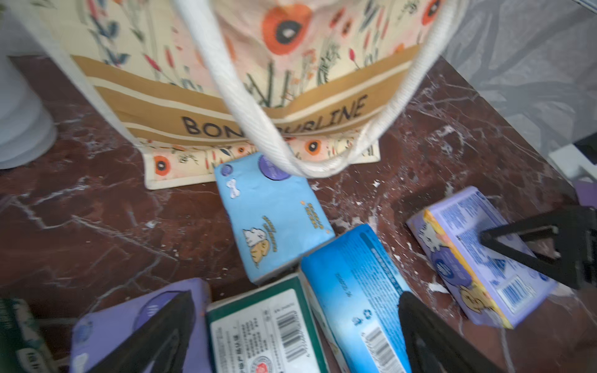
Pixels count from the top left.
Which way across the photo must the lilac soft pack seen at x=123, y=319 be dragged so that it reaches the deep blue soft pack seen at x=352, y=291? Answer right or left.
right
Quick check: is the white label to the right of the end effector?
no
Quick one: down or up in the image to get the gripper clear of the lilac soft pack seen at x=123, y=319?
up
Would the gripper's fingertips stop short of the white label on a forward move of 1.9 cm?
yes
